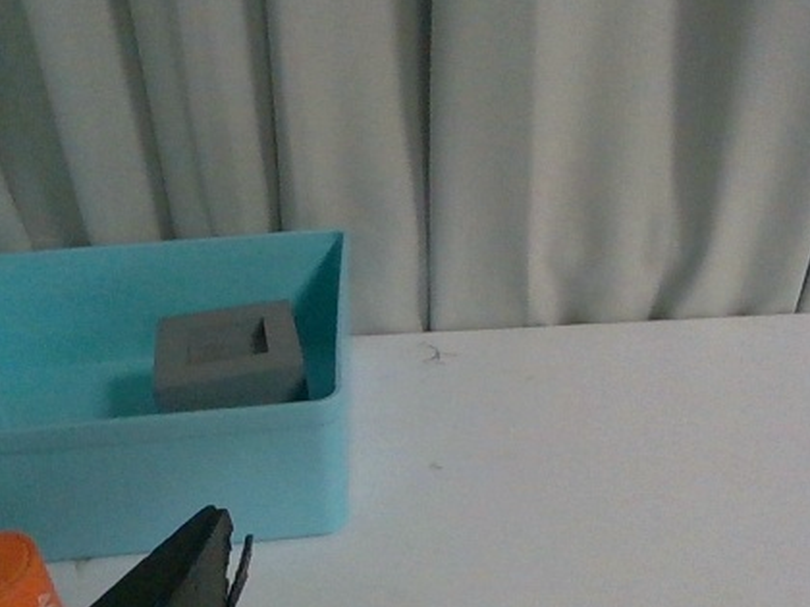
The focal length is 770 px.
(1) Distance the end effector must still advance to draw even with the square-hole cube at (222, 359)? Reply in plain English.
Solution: The square-hole cube at (222, 359): 12.9 inches.
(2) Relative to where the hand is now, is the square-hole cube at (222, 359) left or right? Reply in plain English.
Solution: From what I can see, left.
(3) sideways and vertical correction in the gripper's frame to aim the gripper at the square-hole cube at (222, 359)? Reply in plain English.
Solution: You'd move 5.8 inches left and 7.0 inches down.
